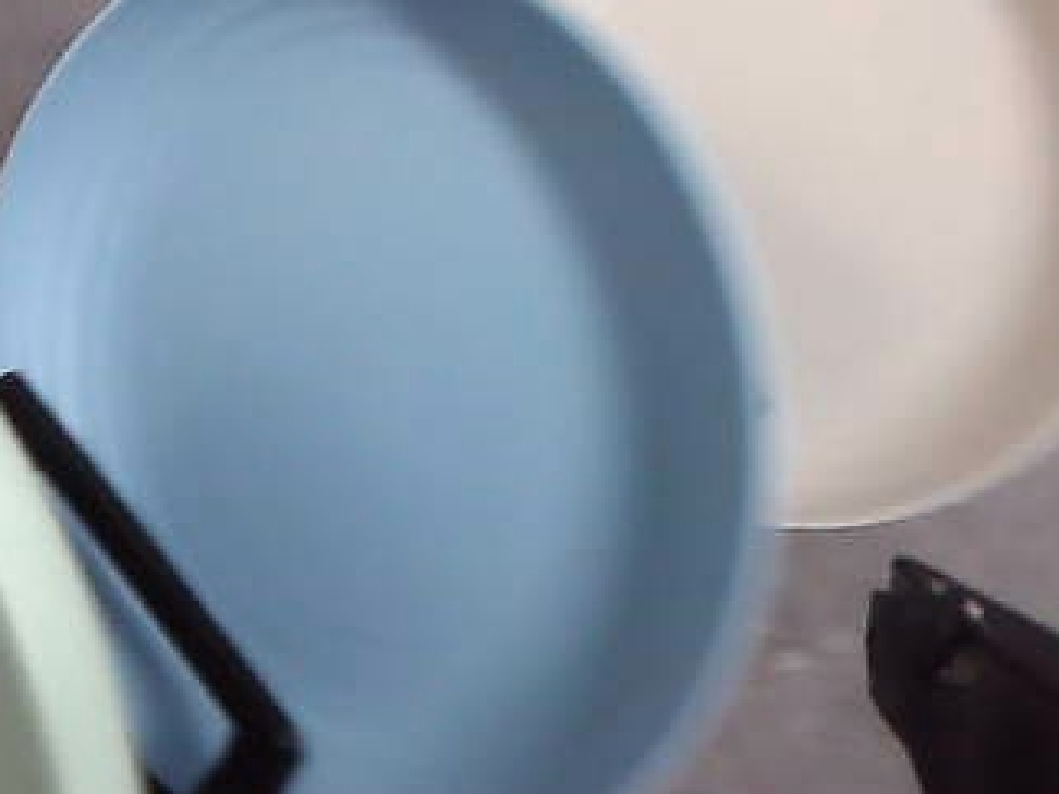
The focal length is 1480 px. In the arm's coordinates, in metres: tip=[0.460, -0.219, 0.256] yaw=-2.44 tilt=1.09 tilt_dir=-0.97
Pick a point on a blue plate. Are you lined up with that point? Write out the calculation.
Blue plate: at (351, 263)
Spot straight below the gripper: below the picture
Offset right in the picture ≈ 0.018 m
Offset up in the picture ≈ 0.169 m
Picture right, in the arm's axes = (cos(yaw), sin(yaw)) = (cos(-2.44), sin(-2.44)) = (-0.764, -0.645)
Picture up, in the arm's axes = (-sin(yaw), cos(yaw)) = (0.645, -0.764)
Move = offset right × picture right + offset up × picture up = 0.018 × (-0.764, -0.645) + 0.169 × (0.645, -0.764) = (0.095, -0.141) m
New position = tip + move = (0.460, -0.219) + (0.095, -0.141) = (0.555, -0.360) m
Length of the move = √(0.095² + (-0.141)²) = 0.170 m
Lined up (within 0.02 m)? 0.170 ≥ 0.02, so no
